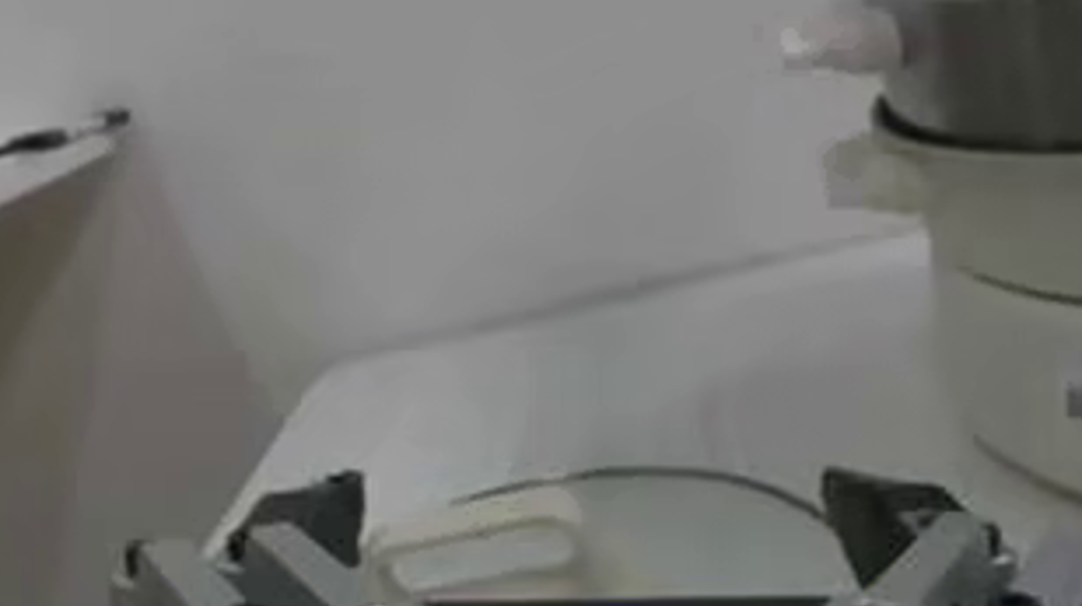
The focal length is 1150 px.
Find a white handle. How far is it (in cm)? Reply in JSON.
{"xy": [849, 36], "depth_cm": 45.3}
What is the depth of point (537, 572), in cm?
42.6
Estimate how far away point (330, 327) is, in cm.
85.1
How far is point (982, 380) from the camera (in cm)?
45.5
